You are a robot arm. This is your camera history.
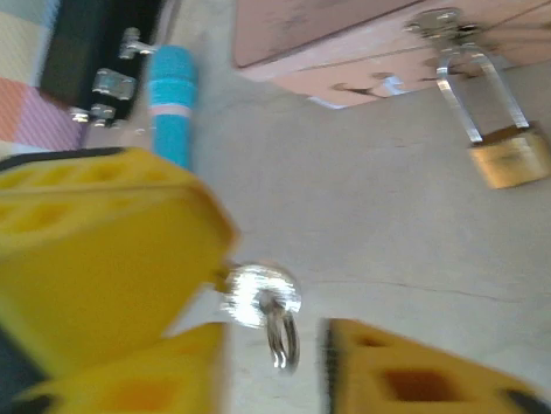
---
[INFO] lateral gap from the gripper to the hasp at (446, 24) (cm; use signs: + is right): 7.1
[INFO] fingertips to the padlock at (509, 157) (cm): 16.4
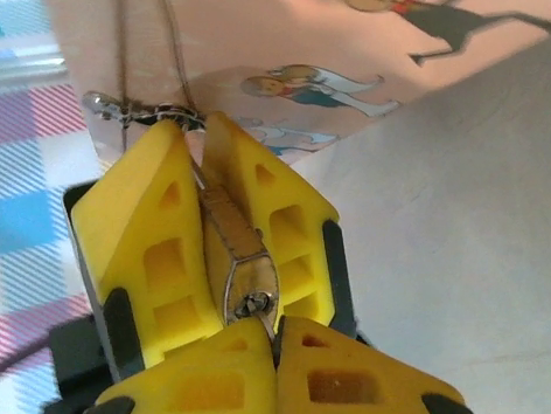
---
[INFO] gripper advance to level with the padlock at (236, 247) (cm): 0.9
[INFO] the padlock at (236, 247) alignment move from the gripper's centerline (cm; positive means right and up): [-0.8, 1.8]
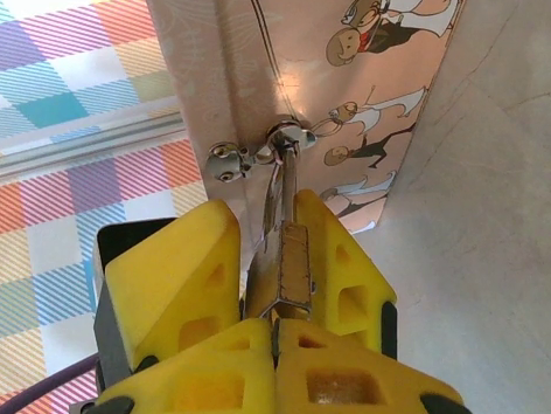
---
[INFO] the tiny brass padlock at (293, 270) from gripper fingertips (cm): 1.8
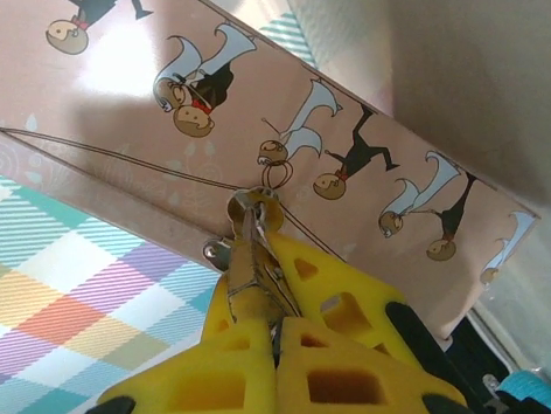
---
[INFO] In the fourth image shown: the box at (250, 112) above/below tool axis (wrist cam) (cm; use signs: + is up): 2.2
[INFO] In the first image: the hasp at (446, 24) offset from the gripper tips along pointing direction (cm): 12.7
